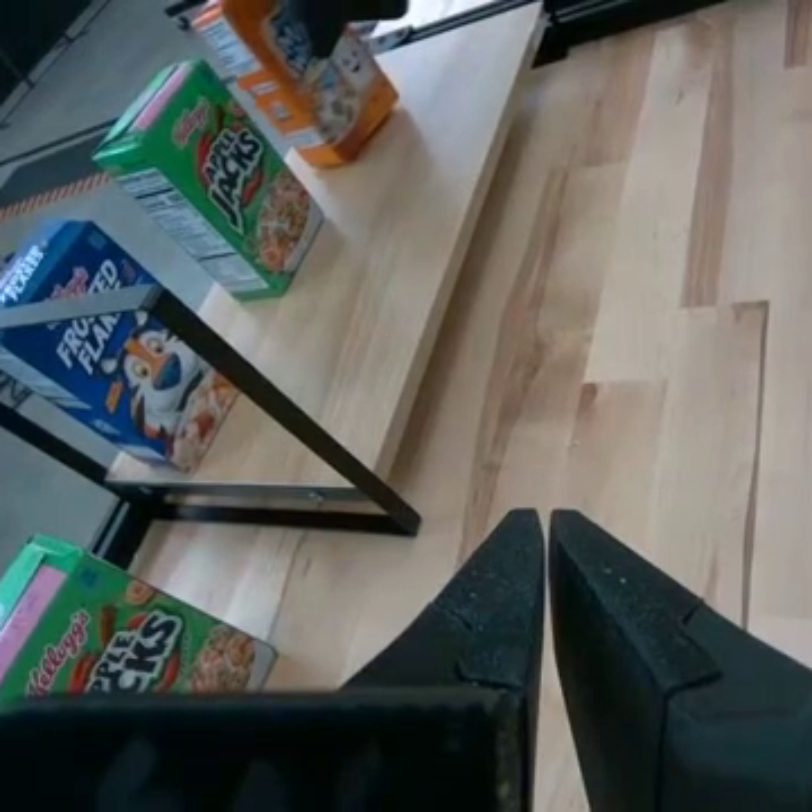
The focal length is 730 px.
max dimension of the green cereal box located at (188, 156)	12.5 centimetres
object width the green cereal box located at (188, 156)	8.2 centimetres
true distance the blue cereal box located at (107, 364) to the green cereal box located at (188, 156)	12.6 centimetres
